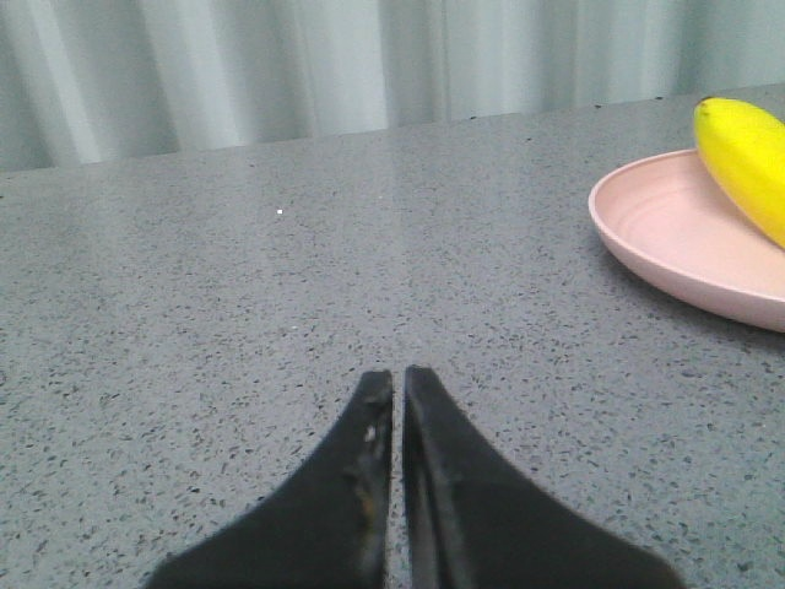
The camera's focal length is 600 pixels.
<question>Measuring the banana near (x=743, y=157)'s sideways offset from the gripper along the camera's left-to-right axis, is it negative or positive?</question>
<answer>positive</answer>
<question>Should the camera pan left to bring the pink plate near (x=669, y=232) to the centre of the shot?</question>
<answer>no</answer>
